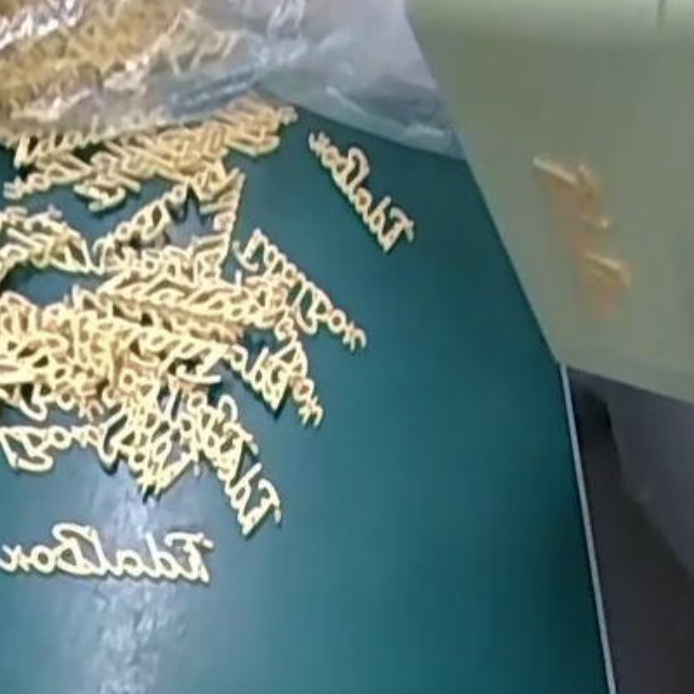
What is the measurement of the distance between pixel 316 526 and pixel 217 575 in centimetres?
3.1

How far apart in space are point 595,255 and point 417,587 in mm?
112

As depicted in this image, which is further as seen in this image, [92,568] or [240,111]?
[240,111]

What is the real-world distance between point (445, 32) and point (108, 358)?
16.2 cm

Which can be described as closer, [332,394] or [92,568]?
[92,568]

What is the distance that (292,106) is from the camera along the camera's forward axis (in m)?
0.37

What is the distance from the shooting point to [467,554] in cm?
29.4

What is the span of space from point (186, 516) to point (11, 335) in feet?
0.25

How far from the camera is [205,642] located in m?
0.27

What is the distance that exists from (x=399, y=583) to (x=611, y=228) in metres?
0.12

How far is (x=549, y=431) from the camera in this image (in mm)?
314

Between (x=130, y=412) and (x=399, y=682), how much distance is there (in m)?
0.11

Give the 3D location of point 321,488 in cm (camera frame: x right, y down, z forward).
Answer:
(-0.7, 4.0, 30.2)

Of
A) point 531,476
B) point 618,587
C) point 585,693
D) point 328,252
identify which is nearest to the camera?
point 585,693

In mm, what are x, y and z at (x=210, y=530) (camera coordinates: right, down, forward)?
(-37, 50, 290)

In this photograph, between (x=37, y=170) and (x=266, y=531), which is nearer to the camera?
(x=266, y=531)

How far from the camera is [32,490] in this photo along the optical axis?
0.29 meters

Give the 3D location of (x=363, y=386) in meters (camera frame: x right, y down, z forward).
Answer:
(0.005, 0.012, 0.321)

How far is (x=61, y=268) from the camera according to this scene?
33.7 centimetres

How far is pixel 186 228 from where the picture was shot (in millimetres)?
355

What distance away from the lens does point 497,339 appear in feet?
1.08

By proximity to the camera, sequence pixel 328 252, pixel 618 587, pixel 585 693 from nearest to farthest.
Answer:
1. pixel 585 693
2. pixel 328 252
3. pixel 618 587

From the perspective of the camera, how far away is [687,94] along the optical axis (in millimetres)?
181
